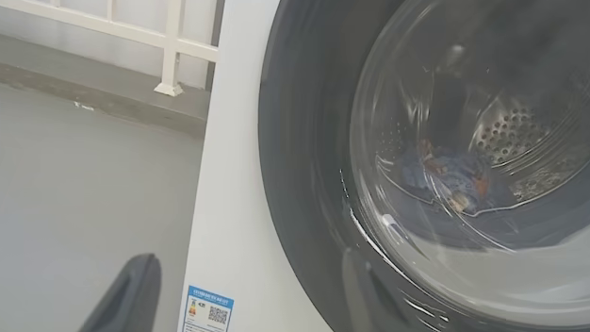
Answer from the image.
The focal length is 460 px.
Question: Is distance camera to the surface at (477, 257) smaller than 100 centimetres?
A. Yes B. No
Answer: A. Yes

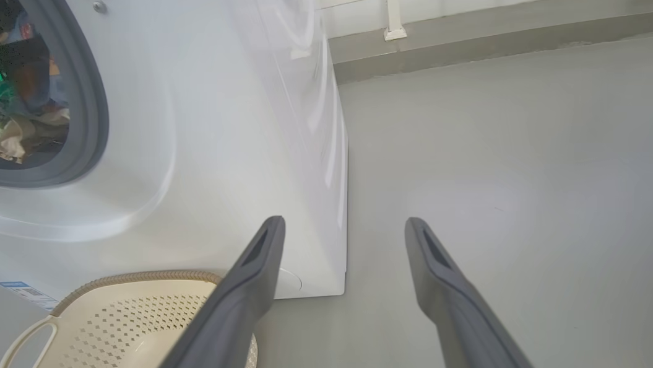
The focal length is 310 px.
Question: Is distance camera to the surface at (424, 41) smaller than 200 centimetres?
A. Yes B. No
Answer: A. Yes

